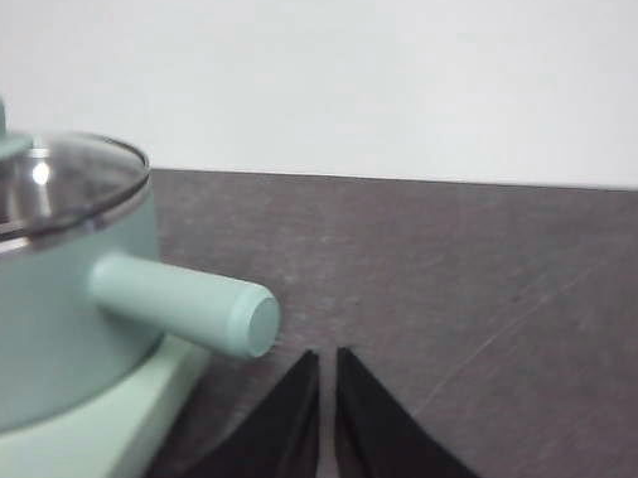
1. How far forward, along the gripper's axis, is the steamer located at [25, 312] from the tips of the jaws?
Roughly 10.5 cm
2. Say whether the arm needs to shift left or right to align with the steamer located at [25, 312].
Left
